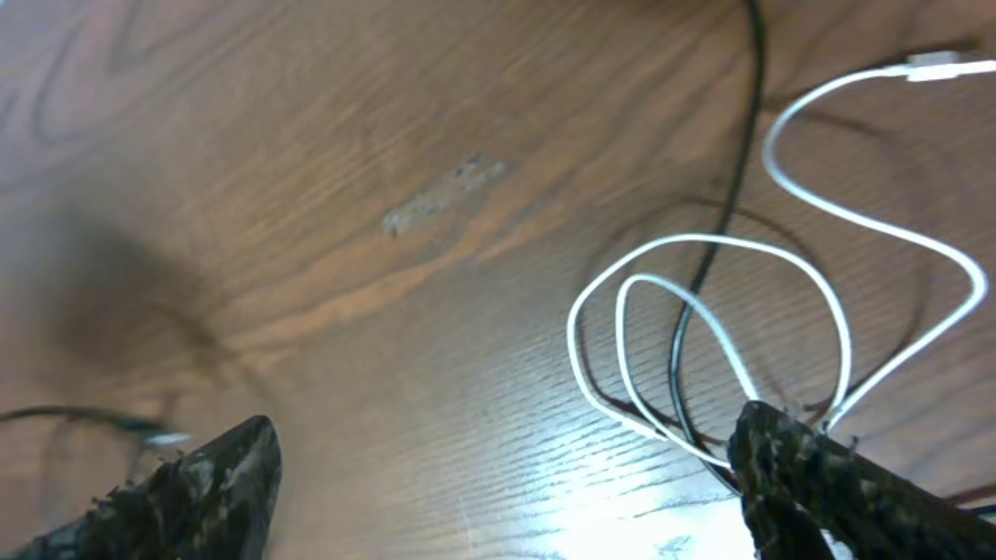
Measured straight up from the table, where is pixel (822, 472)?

Measured up from the table, pixel (822, 472) is at 19.7 cm.

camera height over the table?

The lens's height over the table is 27.1 cm.

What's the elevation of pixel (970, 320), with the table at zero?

Relative to the table, the height of pixel (970, 320) is 0.0 cm.

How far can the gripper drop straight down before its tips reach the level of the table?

The fingertips are 18.5 cm off the table.

